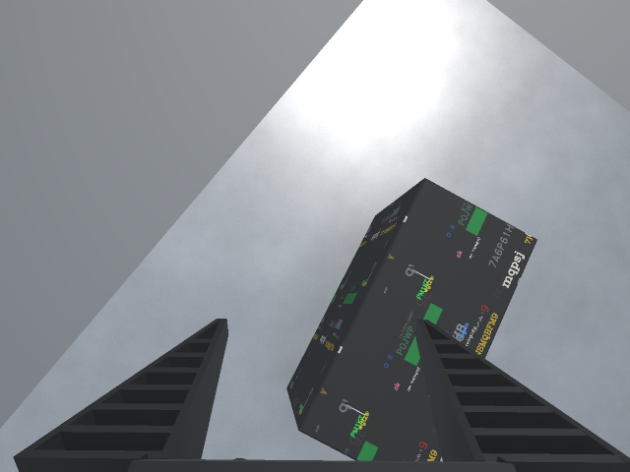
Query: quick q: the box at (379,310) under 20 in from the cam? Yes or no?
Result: yes
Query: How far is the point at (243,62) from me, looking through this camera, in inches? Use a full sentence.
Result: The distance between the lens and the point at (243,62) is 12.3 in.
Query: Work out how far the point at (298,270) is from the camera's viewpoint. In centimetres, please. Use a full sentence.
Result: The point at (298,270) appears at a camera distance of 29.8 cm.
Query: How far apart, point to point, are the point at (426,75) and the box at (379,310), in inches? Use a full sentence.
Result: The direct distance between the point at (426,75) and the box at (379,310) works out to 7.6 in.
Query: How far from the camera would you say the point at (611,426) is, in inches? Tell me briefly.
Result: The point at (611,426) sits 12.1 in from the camera.
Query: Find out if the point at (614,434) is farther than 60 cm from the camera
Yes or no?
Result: no
